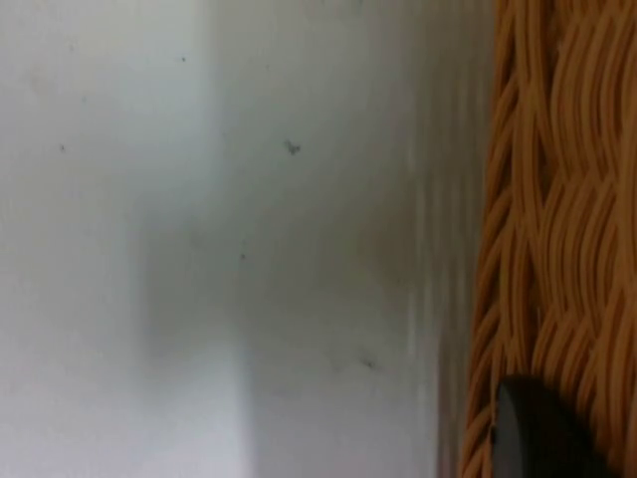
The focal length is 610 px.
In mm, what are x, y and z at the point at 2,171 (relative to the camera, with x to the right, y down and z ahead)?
(-61, -15, 118)

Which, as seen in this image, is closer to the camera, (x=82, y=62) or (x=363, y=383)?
(x=82, y=62)

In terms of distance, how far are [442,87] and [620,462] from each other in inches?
3.80

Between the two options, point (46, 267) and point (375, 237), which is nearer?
point (46, 267)

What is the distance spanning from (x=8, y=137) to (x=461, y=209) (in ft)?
0.355

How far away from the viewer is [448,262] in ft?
0.540

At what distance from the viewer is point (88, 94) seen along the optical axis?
123 millimetres

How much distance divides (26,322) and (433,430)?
4.22 inches

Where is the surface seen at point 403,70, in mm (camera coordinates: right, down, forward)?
(20, -45, 153)

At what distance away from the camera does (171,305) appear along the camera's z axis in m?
0.135

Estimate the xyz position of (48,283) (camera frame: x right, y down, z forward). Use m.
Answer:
(-0.055, 0.007, 0.124)

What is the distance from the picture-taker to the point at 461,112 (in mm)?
161

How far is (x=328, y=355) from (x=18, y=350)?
0.070 meters

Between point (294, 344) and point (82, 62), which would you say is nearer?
point (82, 62)

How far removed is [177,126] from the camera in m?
0.131

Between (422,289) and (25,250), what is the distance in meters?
0.095

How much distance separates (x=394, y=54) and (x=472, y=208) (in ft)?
0.150

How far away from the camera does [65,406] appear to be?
12.7cm

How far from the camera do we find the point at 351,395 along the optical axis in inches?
6.19

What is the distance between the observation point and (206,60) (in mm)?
132

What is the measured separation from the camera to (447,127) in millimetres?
160
